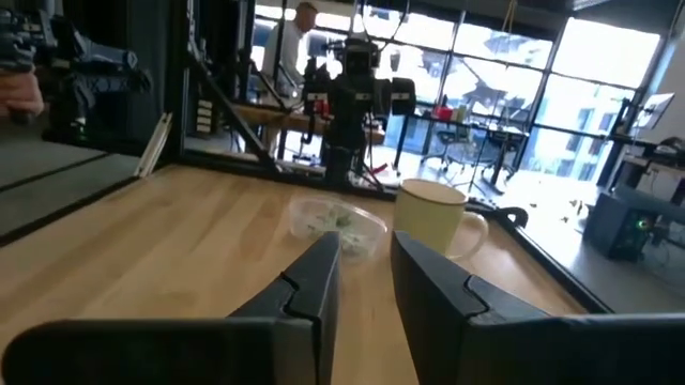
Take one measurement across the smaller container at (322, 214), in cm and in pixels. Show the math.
True size ≈ 14.7 cm
Edges: (289, 207), (379, 241)
Size in the image = sqrt((379 - 289)^2 + (241 - 207)^2) = 96 px
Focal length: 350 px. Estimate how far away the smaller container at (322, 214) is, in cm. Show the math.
Distance = focal length * true size / size in the image = 350 * 14.7 / 96 = 53.6 cm
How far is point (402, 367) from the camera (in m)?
0.321
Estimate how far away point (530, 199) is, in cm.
410.1
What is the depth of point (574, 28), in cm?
398.9
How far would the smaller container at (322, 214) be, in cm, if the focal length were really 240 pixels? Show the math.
Distance = focal length * true size / size in the image = 240 * 14.7 / 96 = 36.8 cm
